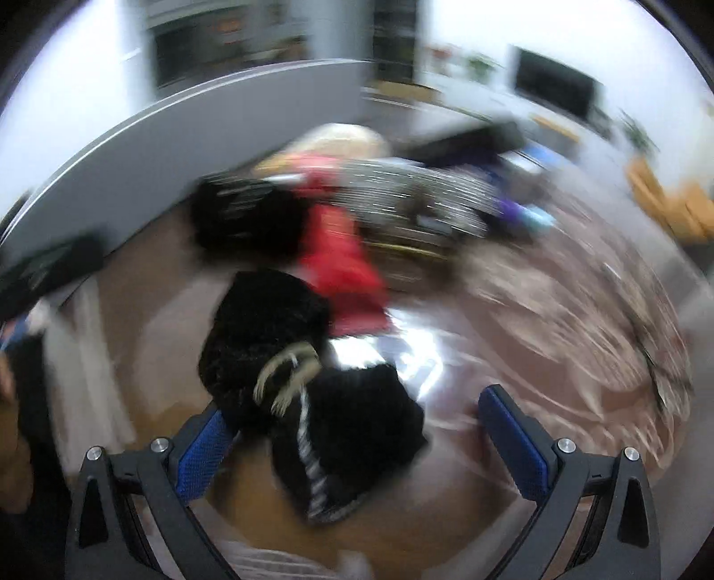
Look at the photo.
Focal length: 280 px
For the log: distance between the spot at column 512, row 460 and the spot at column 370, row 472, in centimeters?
I get 4.9 centimeters.
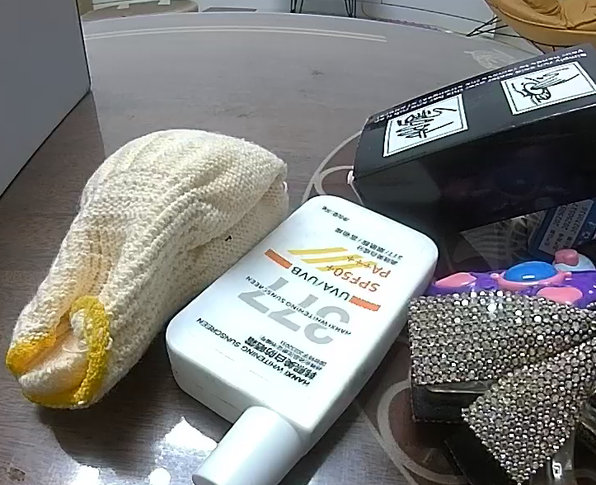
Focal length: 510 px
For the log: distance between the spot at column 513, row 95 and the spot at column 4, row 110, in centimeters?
I get 21.8 centimeters.
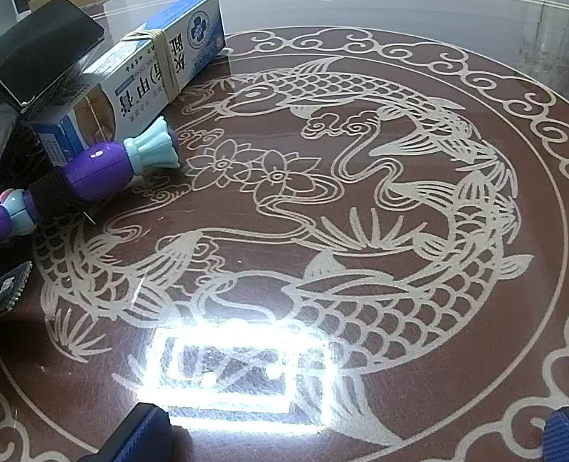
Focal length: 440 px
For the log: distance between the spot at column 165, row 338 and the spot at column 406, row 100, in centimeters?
I get 15.0 centimeters.
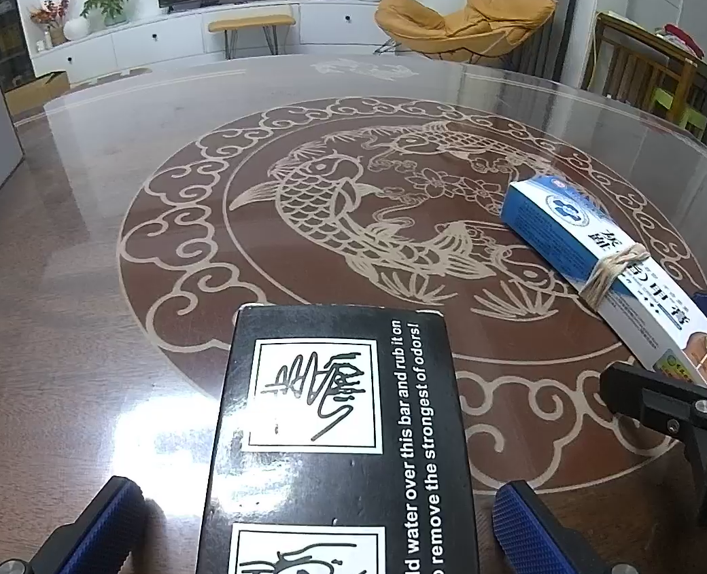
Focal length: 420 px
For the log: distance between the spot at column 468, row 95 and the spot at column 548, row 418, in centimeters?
I get 35.2 centimeters.
